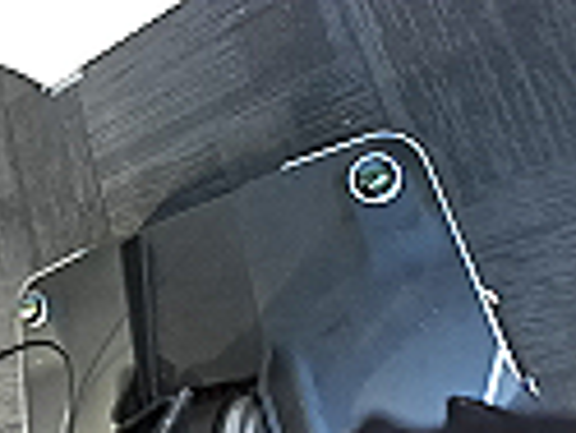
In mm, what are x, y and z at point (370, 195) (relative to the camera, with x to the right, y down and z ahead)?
(87, -22, 438)

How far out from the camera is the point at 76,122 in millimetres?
936

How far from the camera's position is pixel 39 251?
0.950 m

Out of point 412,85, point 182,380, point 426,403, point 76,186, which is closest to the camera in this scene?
point 426,403

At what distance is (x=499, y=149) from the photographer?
0.664 metres

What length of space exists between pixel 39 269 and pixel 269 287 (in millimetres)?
771

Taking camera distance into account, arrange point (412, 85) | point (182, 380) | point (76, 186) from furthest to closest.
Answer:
1. point (76, 186)
2. point (412, 85)
3. point (182, 380)

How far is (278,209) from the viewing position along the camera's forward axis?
47.8 cm

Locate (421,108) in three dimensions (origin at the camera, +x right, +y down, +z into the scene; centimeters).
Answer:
(22.2, -18.2, 70.3)

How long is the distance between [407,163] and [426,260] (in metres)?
0.101

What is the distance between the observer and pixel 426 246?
16.38 inches

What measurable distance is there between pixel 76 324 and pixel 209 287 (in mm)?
215

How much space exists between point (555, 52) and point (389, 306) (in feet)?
1.667

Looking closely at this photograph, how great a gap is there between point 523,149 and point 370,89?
0.256m

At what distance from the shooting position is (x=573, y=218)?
2.058 ft

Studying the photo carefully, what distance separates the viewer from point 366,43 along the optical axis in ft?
2.418

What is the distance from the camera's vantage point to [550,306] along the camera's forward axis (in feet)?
2.063

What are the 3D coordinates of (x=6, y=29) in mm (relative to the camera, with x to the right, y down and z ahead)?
(-599, -400, 801)

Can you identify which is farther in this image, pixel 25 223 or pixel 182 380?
pixel 25 223

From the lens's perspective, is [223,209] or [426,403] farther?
[223,209]

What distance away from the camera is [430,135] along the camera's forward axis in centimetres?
69.6

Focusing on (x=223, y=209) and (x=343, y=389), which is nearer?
(x=343, y=389)

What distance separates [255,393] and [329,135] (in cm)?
48.0
